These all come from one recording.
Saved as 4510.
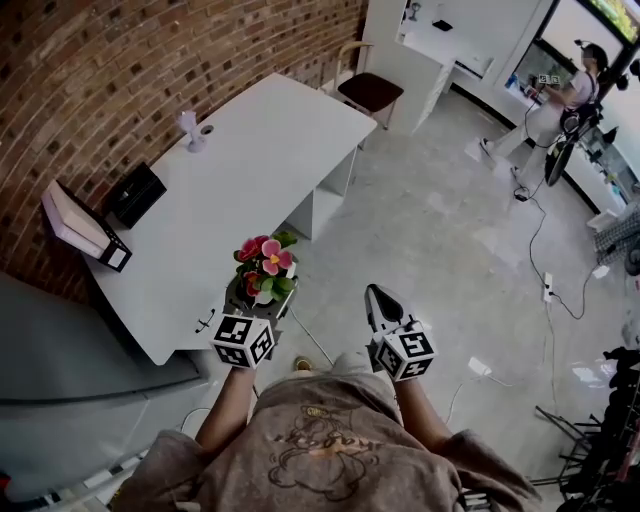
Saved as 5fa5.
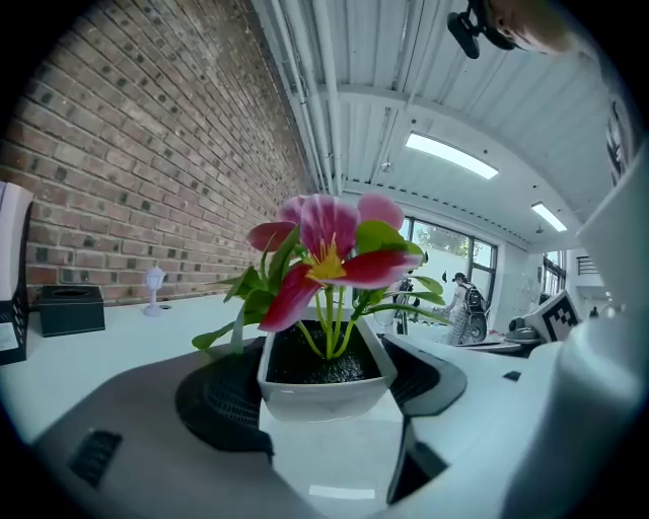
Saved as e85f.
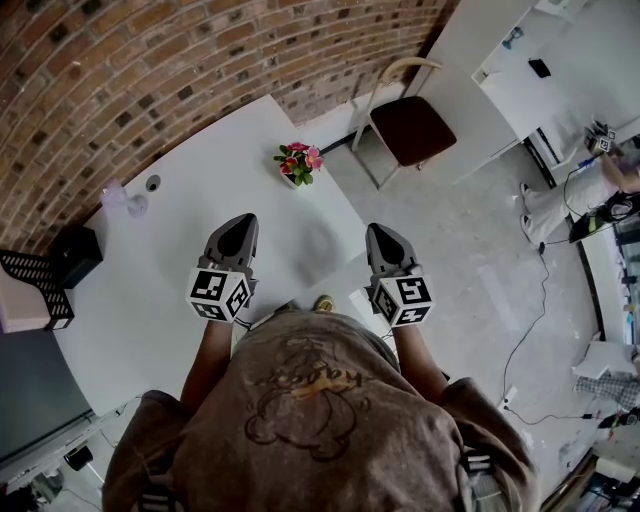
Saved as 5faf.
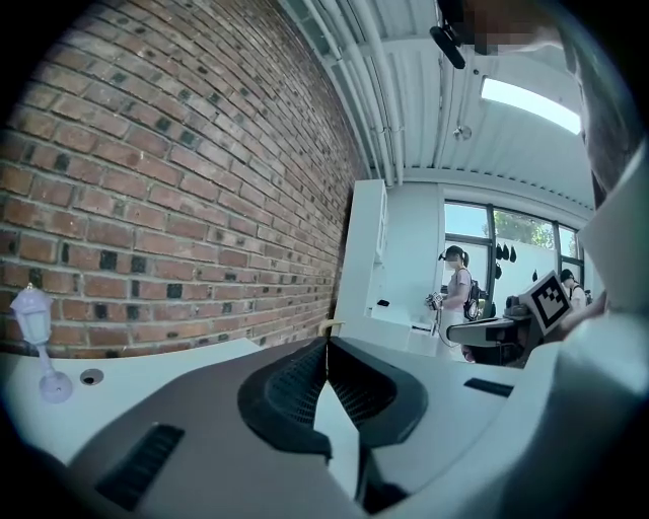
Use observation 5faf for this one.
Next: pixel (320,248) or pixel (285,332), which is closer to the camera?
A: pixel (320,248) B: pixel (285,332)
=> B
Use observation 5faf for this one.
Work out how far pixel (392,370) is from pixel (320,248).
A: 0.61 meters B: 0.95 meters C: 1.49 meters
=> B
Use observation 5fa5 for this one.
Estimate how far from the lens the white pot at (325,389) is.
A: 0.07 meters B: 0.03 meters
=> A
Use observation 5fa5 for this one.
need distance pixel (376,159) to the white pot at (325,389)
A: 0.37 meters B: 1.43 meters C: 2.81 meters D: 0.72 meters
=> C
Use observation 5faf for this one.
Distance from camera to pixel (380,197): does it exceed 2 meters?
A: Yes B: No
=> B
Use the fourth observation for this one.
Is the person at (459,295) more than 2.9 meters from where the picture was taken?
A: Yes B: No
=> B
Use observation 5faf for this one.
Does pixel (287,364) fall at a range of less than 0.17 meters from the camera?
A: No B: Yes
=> B
